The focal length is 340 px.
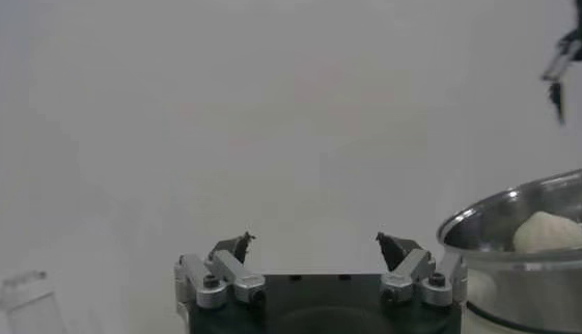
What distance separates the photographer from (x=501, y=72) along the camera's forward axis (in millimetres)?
660

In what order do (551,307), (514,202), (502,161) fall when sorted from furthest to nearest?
(502,161) → (514,202) → (551,307)

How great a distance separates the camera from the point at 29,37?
59.9 cm

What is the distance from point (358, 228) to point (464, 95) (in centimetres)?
33.2

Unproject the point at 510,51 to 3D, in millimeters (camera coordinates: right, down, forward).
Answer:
(436, -229, 661)

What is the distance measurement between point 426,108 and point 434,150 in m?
0.084

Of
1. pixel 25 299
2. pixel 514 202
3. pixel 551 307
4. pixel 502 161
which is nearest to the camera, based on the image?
pixel 551 307

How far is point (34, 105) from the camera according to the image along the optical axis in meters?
0.607

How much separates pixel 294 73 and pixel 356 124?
0.153 m

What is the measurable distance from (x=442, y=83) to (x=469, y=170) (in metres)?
0.178

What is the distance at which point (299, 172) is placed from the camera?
0.647 meters

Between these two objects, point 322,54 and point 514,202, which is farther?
point 322,54

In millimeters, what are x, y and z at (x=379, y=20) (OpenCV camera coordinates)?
(170, -283, 649)

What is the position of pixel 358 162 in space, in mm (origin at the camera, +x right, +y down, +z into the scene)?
(129, -9, 652)

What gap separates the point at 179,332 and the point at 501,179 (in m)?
0.690

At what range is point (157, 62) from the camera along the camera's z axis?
62.0cm

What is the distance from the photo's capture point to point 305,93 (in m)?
0.642

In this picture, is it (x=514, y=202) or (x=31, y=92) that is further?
(x=31, y=92)

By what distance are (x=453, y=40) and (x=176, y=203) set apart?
0.619 meters

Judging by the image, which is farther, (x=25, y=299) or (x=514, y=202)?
(x=25, y=299)

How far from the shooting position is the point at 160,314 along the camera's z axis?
650 mm

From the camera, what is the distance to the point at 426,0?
0.654 metres

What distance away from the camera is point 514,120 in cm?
66.0
